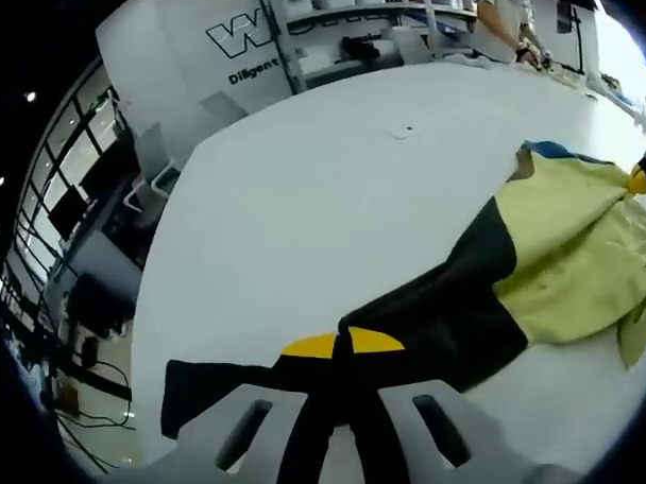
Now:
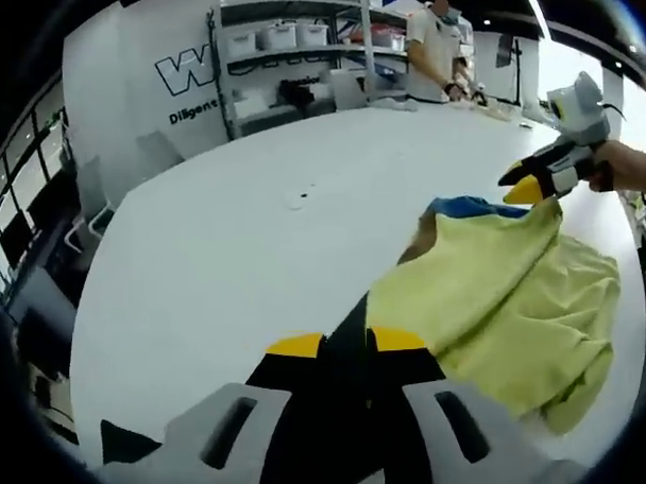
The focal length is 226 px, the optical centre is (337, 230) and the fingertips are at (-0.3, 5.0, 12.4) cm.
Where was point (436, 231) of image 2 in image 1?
[533, 164]
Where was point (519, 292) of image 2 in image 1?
[601, 223]
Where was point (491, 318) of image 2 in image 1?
[584, 236]
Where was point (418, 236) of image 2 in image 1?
[518, 166]
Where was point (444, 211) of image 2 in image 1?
[537, 150]
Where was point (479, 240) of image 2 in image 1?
[568, 177]
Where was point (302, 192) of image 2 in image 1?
[405, 125]
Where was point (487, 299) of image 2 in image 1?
[580, 218]
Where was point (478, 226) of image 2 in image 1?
[565, 166]
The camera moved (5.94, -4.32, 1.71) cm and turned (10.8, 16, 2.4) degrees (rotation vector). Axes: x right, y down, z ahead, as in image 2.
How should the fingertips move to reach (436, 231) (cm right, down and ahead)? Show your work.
In image 1: (533, 164)
Lens distortion: too large to triangulate
Depth ~ 22.8 cm
Right of the camera ~ 10.6 cm
Down from the camera ~ 0.2 cm
From the fingertips = (right, down, depth) - fingertips = (10.6, 0.2, 22.8) - (-0.3, 5.0, 12.4) = (10.9, -4.8, 10.4) cm
Between the fingers? no
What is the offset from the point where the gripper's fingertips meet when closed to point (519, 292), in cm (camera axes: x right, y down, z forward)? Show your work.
In image 1: (601, 223)
Lens distortion: too large to triangulate
Depth ~ 13.8 cm
Right of the camera ~ 15.1 cm
Down from the camera ~ 5.2 cm
From the fingertips = (right, down, depth) - fingertips = (15.1, 5.2, 13.8) - (-0.3, 5.0, 12.4) = (15.4, 0.2, 1.4) cm
Between the fingers? no
